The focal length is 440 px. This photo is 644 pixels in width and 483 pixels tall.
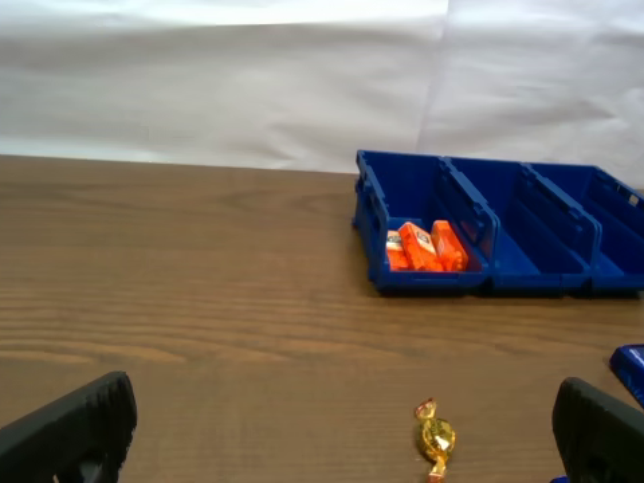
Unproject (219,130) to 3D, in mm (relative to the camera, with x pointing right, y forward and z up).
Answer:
(-137, 587, 148)

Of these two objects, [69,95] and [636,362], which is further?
[69,95]

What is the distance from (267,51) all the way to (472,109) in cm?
28.8

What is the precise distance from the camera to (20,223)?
43.6 cm

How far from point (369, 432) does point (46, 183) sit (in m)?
0.463

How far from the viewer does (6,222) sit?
0.435m

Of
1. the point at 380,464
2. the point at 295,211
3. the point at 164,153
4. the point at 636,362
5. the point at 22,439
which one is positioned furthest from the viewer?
the point at 164,153

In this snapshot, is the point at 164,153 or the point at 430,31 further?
the point at 164,153

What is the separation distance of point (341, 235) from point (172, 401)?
0.253 m

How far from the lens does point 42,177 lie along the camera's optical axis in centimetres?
52.0

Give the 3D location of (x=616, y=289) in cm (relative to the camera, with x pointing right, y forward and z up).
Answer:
(28.2, 40.2, -4.6)

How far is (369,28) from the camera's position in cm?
53.8

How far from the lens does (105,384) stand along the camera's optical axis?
0.301ft

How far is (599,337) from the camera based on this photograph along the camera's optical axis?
37.0 cm

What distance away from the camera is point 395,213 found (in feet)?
1.676

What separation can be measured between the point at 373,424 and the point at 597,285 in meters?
0.260

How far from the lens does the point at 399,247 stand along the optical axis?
0.420 metres

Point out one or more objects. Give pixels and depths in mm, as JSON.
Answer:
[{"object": "creased white backdrop", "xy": [184, 81], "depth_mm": 556}]
